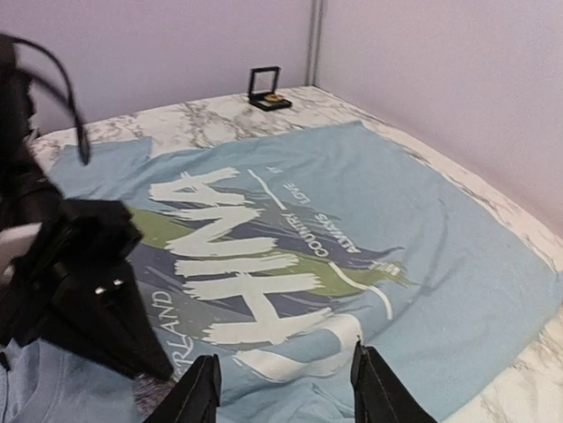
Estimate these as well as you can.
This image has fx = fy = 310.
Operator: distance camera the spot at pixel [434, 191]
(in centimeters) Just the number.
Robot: 41.0
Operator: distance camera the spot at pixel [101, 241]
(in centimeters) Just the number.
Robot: 15.3
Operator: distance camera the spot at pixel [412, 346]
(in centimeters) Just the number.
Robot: 22.3
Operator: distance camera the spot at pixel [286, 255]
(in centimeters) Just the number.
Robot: 29.9
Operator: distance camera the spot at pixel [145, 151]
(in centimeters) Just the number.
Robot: 45.6
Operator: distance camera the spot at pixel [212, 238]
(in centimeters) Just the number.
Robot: 31.0
